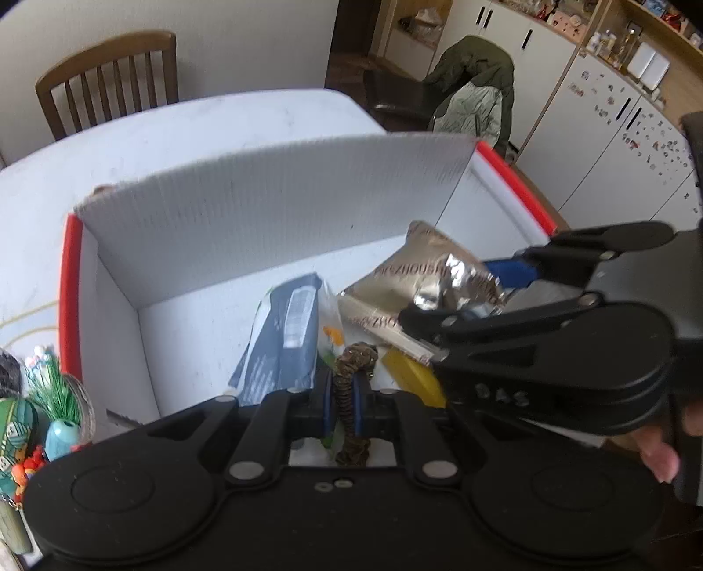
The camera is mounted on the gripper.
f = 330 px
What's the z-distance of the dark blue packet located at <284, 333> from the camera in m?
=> 0.156 m
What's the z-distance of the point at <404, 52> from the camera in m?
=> 2.077 m
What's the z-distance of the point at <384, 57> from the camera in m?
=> 2.292 m
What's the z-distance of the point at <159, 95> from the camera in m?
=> 0.734 m
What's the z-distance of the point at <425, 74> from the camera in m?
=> 1.998 m
